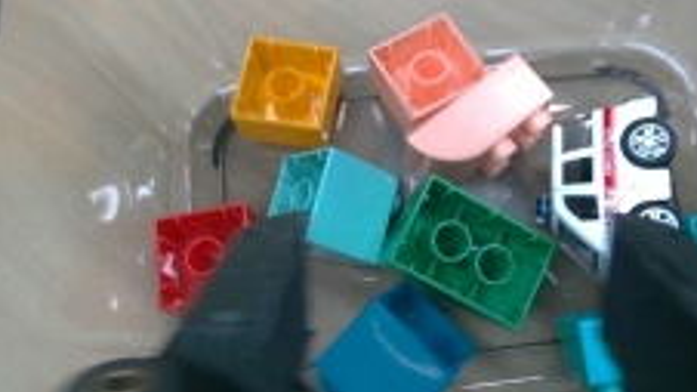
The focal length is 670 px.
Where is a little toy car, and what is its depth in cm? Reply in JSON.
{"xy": [612, 146], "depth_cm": 20.9}
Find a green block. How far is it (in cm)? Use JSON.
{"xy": [461, 248], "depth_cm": 21.1}
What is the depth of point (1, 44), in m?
0.16
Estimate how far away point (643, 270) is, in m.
0.09
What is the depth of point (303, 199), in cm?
21.2
